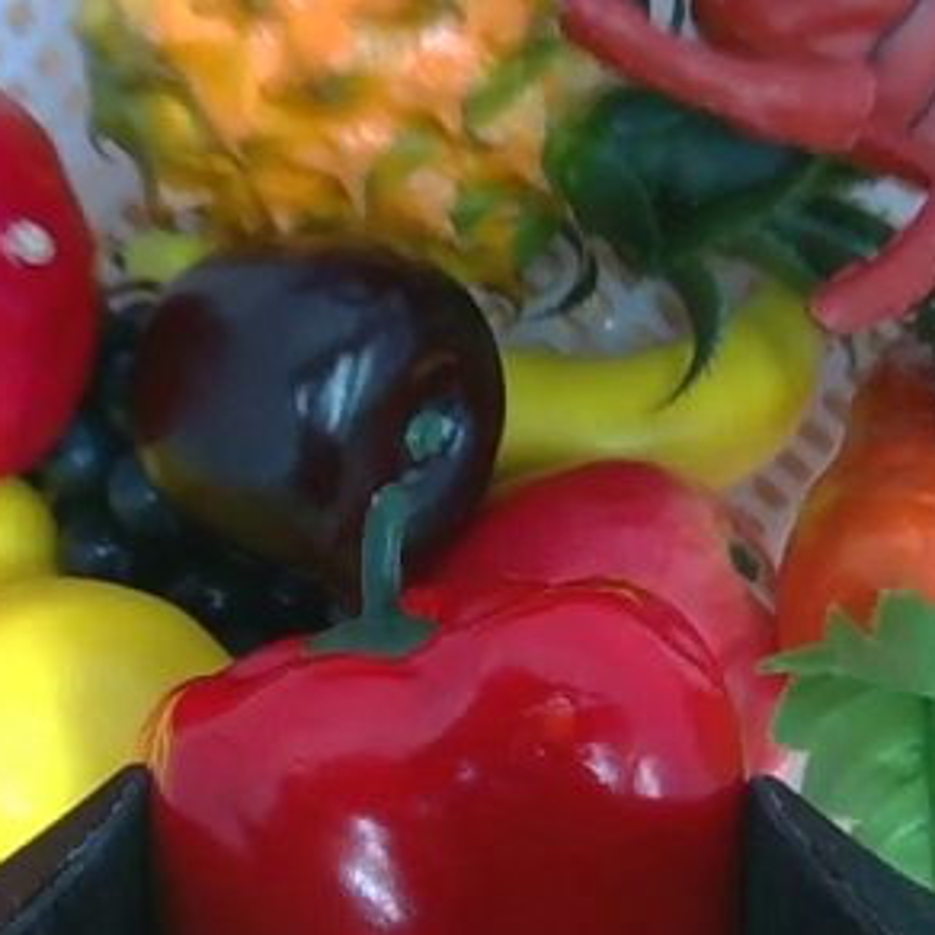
Input: Between the glossy red pepper at [459, 930] and the dark plum at [315, 401], what's the distance, in mm? Digits only.
Output: 101
Input: Which object has the greater depth, the glossy red pepper at [459, 930] or the object at [891, 513]?
Output: object at [891, 513]
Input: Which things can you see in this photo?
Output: There is a red bell pepper, a pineapple, a shiny dark purple fruit, a banana-like yellow item, dark grapes, a green leaf and other red, orange and yellow produce.
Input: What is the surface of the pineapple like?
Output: It is bumpy and spiky, with patches of orange, yellow and green.
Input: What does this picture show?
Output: It shows a close view of colourful, shiny fruit and vegetables piled together, with a red bell pepper in front between two dark gripper fingers.
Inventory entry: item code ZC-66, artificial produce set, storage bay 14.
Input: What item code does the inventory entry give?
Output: ZC-66
Input: Looking at the dark plum at [315, 401], how wide is it, in mm? Digits only.
Output: 64
